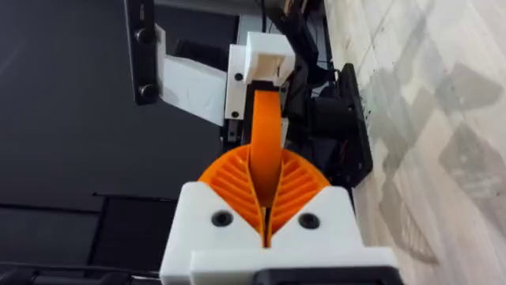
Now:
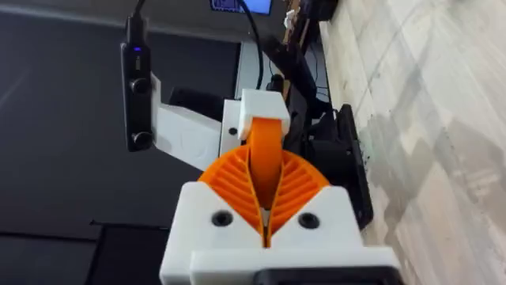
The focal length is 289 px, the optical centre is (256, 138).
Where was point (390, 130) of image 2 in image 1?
[393, 82]
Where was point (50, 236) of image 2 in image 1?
[53, 207]
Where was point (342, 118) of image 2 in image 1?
[344, 76]
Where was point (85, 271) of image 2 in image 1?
[90, 240]
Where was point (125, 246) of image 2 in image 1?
[127, 217]
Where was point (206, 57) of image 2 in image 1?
[205, 30]
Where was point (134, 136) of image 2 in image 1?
[141, 89]
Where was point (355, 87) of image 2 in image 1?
[358, 45]
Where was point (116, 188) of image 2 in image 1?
[117, 161]
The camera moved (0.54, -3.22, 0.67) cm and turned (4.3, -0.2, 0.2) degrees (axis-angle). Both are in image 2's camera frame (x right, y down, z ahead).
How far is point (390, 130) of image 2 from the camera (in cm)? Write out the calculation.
In image 1: (393, 82)
Lens distortion: small
With the camera's turn undone = (393, 82) rotated by (-4.3, 0.2, -0.2) degrees = (392, 104)
Parallax in y = 104 - 130 = -26 px
Pixels from centre = 104 - 138 = -34 px
Depth = (focal length * move down - pixels from centre * move ahead) / parallax = (289 * (-3.22) - (-34) * 0.67) / (-26) = (-930.58 - (-22.78)) / (-26) = -907.8 / (-26) = 34.9 cm
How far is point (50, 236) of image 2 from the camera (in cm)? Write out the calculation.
In image 1: (53, 207)
Lens distortion: small
With the camera's turn undone = (53, 207) rotated by (-4.3, 0.2, -0.2) degrees = (51, 231)
Parallax in y = 231 - 236 = -5 px, too small to triangulate
Depth: about 200.4 cm
